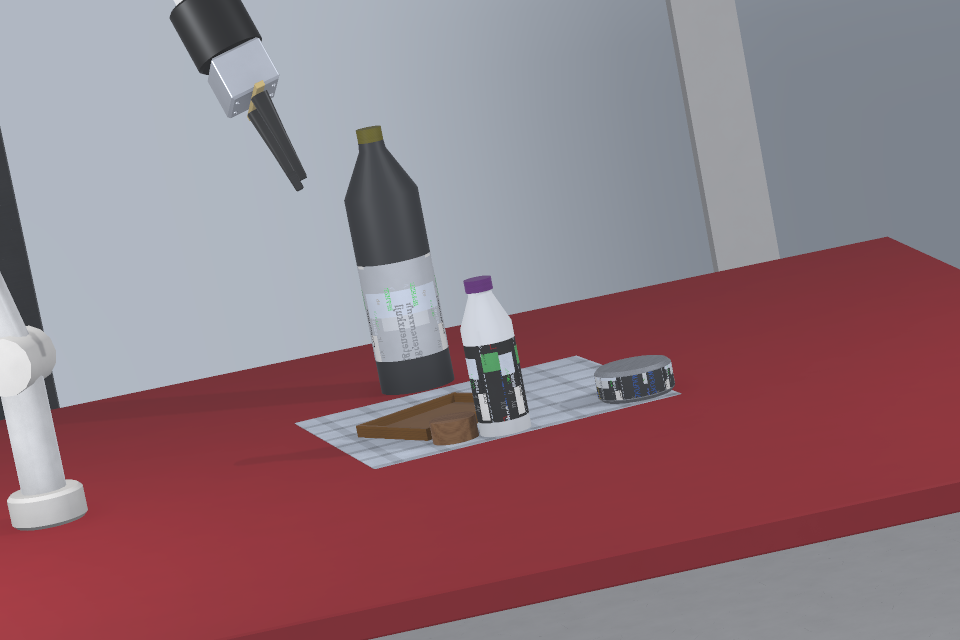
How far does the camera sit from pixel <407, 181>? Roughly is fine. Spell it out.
three hundred eighty-nine centimetres
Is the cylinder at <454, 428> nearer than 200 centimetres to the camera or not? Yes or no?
no
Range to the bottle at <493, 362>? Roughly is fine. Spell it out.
three hundred fifty-four centimetres
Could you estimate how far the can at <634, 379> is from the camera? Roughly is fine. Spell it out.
three hundred fifty-nine centimetres
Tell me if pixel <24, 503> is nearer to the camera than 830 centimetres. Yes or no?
yes
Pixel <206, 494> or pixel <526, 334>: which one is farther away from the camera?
pixel <526, 334>
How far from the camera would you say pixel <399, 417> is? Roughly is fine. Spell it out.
three hundred seventy-three centimetres
